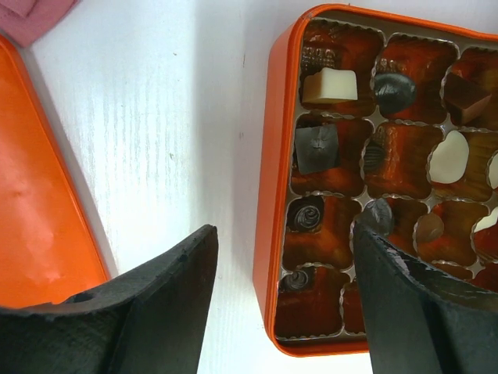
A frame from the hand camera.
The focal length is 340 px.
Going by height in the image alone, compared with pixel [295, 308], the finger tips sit higher.
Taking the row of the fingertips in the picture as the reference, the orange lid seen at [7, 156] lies above it.
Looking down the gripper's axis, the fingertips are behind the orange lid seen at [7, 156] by 4.8 cm.
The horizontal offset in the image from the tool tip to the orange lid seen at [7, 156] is 14.9 cm left.
